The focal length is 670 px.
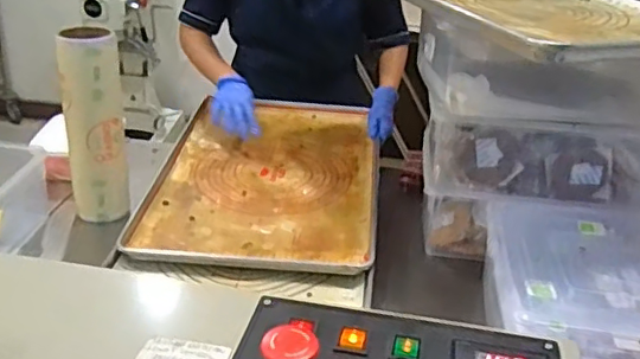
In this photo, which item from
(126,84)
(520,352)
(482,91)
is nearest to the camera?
(520,352)

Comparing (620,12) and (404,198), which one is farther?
(404,198)

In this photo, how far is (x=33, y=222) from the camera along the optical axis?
1.132 m

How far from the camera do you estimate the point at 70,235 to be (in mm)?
1116

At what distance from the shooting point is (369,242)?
106.7cm

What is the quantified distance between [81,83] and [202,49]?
1.609ft

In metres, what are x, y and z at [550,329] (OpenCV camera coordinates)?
(0.257, 0.168, 0.747)

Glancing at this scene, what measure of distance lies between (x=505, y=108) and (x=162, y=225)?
57.5 centimetres

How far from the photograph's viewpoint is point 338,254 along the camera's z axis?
104.0 cm

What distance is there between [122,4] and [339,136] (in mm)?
1479

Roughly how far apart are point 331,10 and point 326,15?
1.7 cm

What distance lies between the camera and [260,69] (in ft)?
5.139

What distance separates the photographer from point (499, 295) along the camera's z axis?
0.800m

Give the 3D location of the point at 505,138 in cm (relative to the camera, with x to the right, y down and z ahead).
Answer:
(27.7, -6.2, 100.4)

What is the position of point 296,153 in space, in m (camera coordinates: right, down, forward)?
(-0.046, -0.052, 1.351)

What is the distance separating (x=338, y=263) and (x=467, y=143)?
0.879ft

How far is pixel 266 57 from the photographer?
1553mm

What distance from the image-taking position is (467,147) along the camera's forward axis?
1.026 m

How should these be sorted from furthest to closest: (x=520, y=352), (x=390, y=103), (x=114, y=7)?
(x=114, y=7)
(x=390, y=103)
(x=520, y=352)

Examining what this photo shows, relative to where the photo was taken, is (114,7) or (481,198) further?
(114,7)

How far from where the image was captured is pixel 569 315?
2.542 ft

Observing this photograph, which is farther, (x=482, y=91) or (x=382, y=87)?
(x=382, y=87)

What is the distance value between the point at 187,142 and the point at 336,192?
0.333 metres
